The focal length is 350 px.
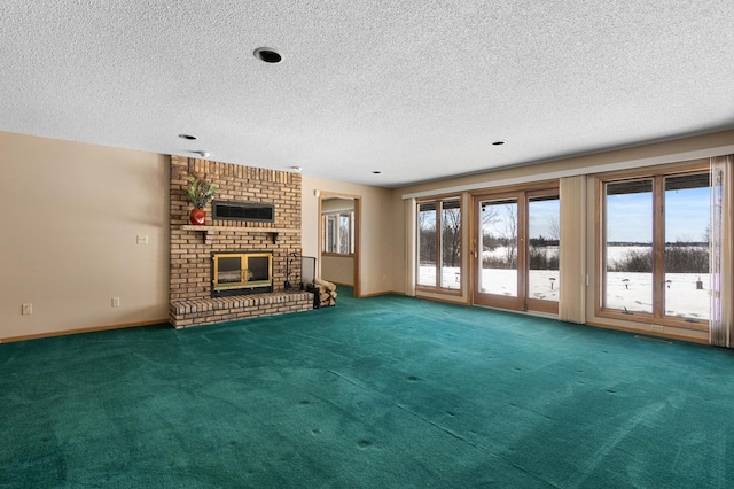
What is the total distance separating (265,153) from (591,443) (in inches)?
190

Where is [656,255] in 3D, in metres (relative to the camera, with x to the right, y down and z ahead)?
(3.86, 0.15, 4.62)

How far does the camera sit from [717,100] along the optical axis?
10.4 ft

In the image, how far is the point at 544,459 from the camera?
191 cm

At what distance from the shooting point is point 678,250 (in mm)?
4488

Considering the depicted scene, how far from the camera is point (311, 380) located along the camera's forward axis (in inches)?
117

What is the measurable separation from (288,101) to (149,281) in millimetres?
3647

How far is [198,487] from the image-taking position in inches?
65.6

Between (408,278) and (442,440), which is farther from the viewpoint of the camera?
(408,278)

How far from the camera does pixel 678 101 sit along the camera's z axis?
319 centimetres

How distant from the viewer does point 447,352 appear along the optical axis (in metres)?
3.73

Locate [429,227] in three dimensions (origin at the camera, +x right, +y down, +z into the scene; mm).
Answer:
(1368, -364, 7586)

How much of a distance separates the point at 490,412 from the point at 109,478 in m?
2.26

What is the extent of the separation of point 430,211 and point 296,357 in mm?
4902

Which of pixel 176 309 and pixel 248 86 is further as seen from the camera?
pixel 176 309

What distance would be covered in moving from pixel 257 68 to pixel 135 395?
2658 mm

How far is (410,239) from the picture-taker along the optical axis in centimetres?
771

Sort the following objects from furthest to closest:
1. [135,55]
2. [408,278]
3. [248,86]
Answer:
[408,278]
[248,86]
[135,55]

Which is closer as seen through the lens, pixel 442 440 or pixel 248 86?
pixel 442 440

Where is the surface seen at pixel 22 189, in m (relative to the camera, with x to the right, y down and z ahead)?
(-4.23, -0.67, 4.25)

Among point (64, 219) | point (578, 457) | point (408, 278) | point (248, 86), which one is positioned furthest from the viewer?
point (408, 278)

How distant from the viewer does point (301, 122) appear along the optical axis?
375cm

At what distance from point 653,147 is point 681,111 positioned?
122cm
